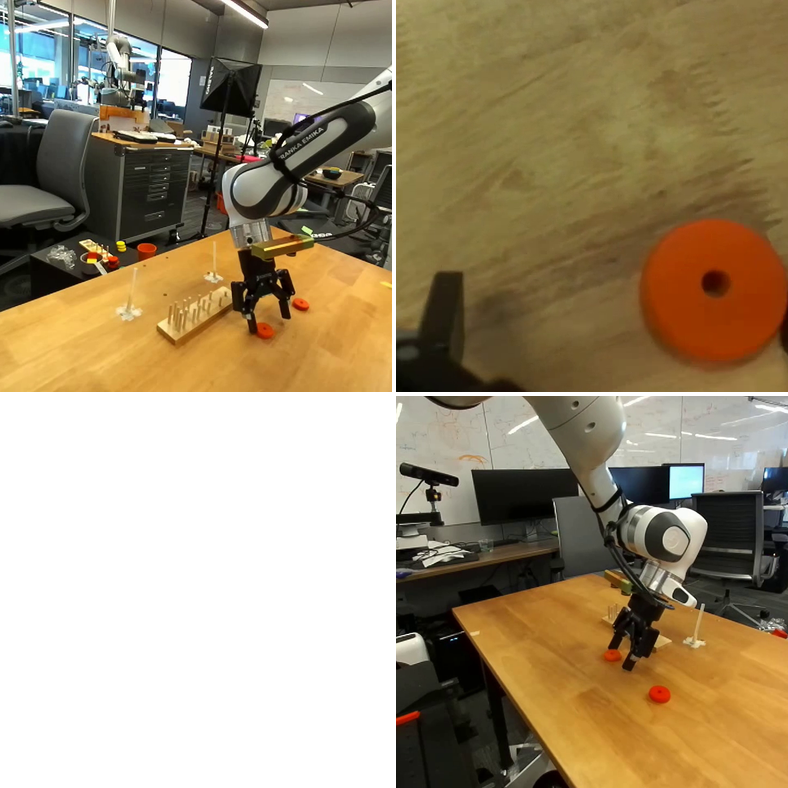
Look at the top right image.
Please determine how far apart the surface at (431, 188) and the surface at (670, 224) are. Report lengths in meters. 0.069 meters
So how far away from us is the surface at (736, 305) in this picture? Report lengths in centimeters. 15.9 centimeters
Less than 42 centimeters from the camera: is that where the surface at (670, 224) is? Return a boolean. true
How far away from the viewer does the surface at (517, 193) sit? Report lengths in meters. 0.173 meters
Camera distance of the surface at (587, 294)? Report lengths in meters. 0.167 meters
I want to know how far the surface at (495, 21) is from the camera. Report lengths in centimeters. 18.7 centimeters
